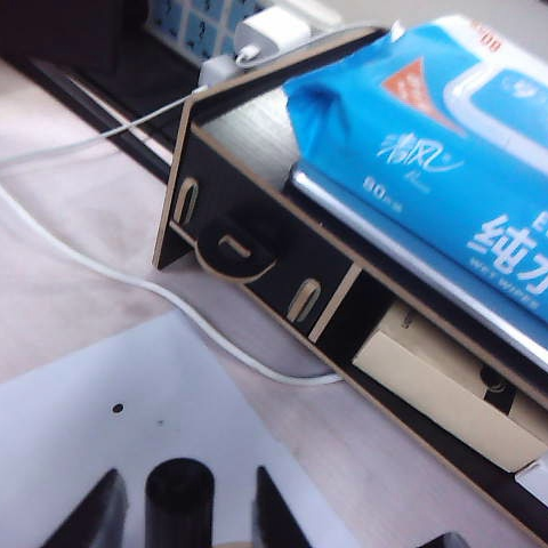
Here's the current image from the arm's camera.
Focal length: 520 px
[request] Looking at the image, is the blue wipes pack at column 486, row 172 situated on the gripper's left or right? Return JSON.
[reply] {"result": "right"}
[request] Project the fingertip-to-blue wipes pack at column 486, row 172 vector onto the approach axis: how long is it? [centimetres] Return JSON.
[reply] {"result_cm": 11.6}
